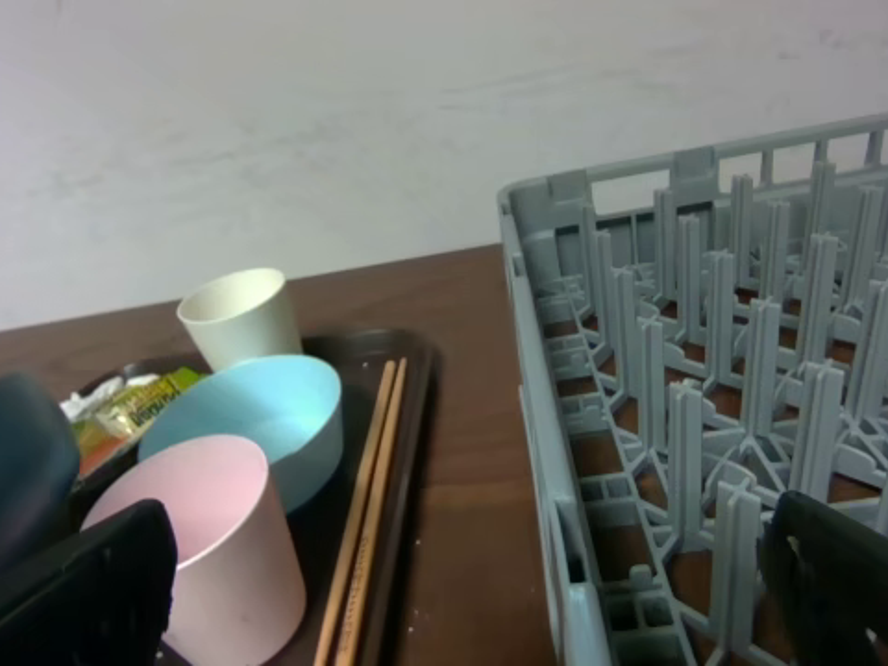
Query: Gripper vs the pink cup @ (x=235, y=613) in the camera picture: move up or move down to point straight at it?
Result: Needs to go down.
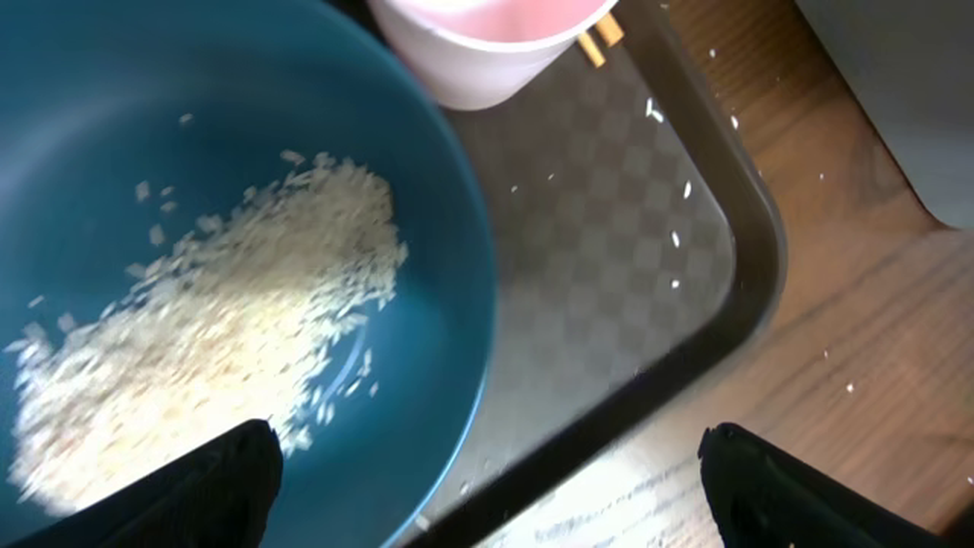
Query: Gripper vs the pink cup @ (x=475, y=46) in the camera picture: move up or move down to point straight at it?
Result: Needs to go up.
